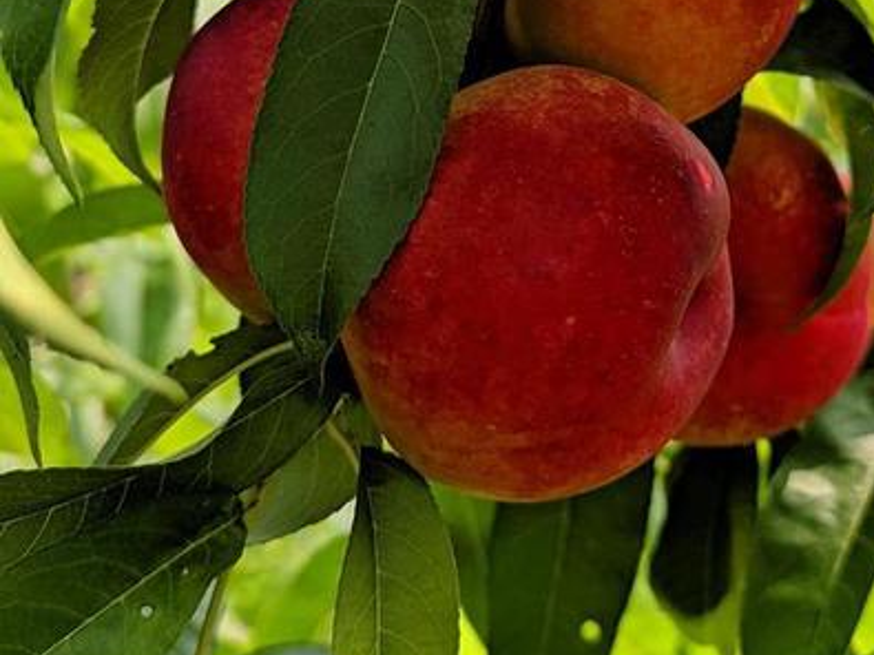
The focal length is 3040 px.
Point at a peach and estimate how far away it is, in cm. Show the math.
Position in the image: (552, 288)
Endpoints: (467, 487), (631, 89)
Size in the image = √((631 - 467)² + (487 - 89)²) = 430 px
True size ≈ 7.6 cm
Distance = focal length · true size / size in the image = 3040 · 7.6 / 430 = 53.7 cm
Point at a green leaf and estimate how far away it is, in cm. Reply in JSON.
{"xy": [366, 85], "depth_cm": 51.3}
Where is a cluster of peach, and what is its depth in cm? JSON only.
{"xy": [583, 184], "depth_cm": 54.0}
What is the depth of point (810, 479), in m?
0.679
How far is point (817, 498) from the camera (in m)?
0.671
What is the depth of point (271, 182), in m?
0.506
